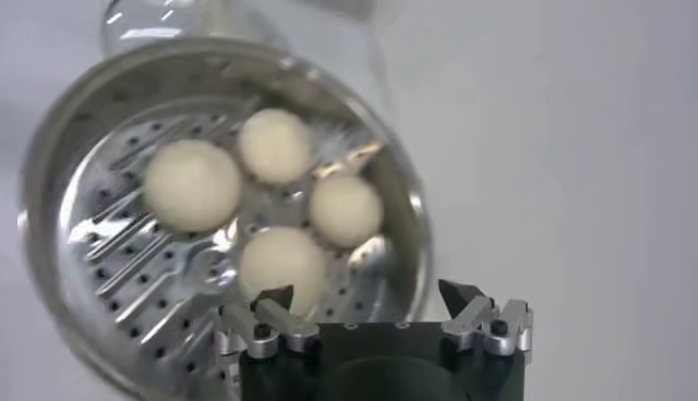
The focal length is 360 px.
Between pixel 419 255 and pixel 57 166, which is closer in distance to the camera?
pixel 57 166

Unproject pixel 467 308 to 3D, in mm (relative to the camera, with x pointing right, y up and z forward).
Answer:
(56, -49, 173)

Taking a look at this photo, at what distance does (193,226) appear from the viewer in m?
0.281

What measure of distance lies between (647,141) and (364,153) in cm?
30.5

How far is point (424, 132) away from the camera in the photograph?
64.5cm

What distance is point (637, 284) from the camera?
375 mm

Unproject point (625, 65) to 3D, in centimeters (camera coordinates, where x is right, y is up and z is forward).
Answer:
(31.3, 16.2, 40.6)

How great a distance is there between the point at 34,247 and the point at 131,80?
13.5 centimetres

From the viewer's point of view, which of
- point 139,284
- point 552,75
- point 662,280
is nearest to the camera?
point 139,284

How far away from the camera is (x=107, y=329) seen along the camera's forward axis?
242 mm

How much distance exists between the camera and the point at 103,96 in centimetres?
24.9

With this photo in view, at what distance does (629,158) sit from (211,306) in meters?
0.453

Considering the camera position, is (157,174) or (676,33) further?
(676,33)

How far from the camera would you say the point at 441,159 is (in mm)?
609

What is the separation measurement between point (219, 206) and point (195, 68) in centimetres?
12.1

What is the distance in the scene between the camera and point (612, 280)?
39.3 centimetres

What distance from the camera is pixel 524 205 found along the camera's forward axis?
486 millimetres

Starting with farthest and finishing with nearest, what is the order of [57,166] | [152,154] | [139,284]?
[152,154] → [139,284] → [57,166]

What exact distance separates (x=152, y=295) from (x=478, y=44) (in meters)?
0.571

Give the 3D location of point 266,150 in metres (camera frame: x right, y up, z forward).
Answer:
(-0.076, 0.050, 0.321)

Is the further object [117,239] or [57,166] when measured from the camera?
[117,239]

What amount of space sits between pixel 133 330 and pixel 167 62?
0.202 metres

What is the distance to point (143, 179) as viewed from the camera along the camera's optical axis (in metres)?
0.292
